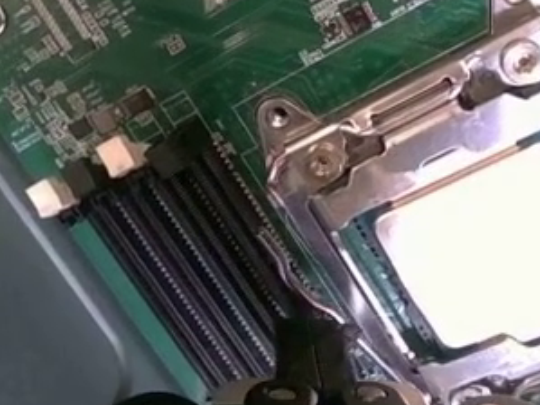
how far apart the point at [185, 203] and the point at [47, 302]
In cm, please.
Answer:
~4.0 cm.
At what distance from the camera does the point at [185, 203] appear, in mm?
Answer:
~168 mm.
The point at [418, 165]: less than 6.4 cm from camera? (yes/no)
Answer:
No.
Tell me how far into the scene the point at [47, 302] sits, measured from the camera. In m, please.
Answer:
~0.171 m.
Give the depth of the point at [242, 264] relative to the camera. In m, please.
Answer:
~0.174 m.
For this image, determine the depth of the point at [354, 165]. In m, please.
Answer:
~0.154 m.
